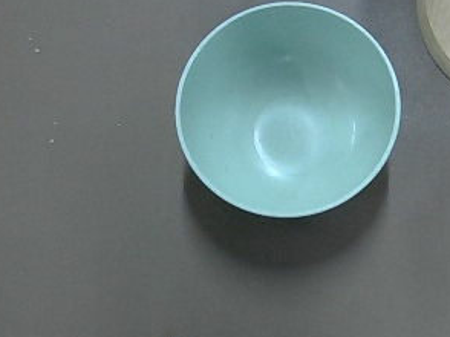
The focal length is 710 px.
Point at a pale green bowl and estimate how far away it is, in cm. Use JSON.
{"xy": [286, 94], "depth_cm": 47.4}
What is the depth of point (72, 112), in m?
0.485
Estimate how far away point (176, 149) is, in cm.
47.8
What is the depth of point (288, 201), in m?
0.449
